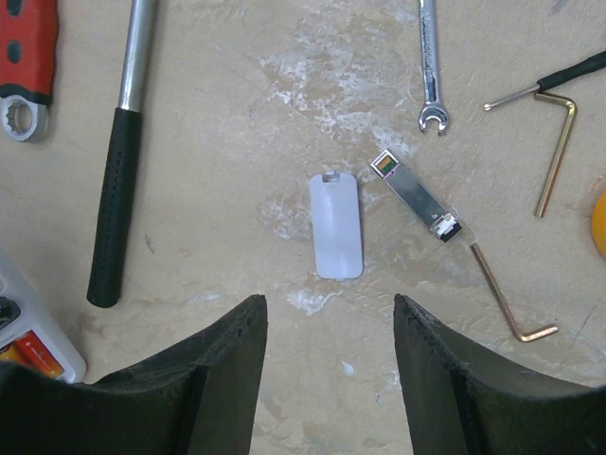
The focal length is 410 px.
What depth does the camera see the spot at pixel (252,273) at? Reply in plain English.
The distance between the lens and the spot at pixel (252,273) is 25.7cm.
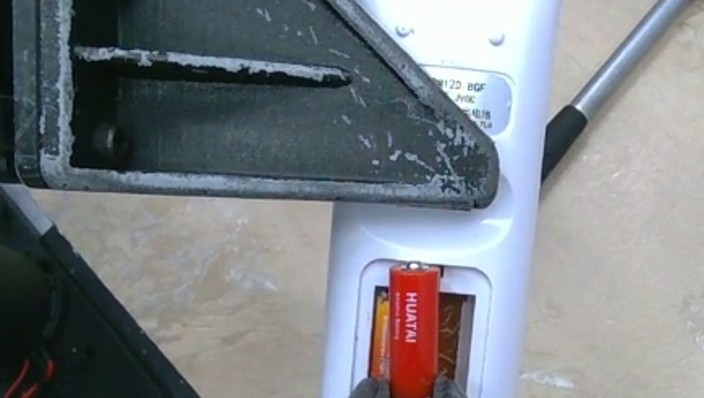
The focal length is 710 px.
What depth does the camera see the spot at pixel (408,80) at? Reply in plain English.
The distance between the lens and the spot at pixel (408,80) is 13.4cm.
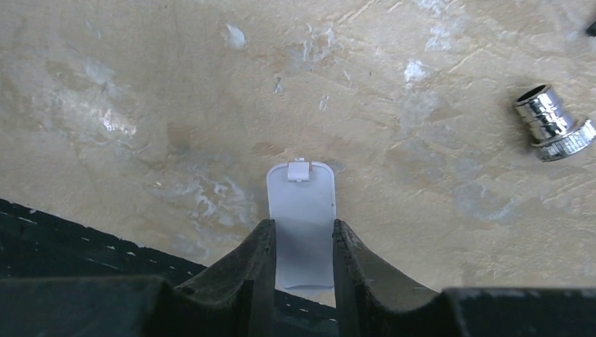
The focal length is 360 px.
What depth does the camera see the spot at pixel (555,26) at? Reply in plain English.
The distance between the lens and the spot at pixel (555,26) is 14.4cm.
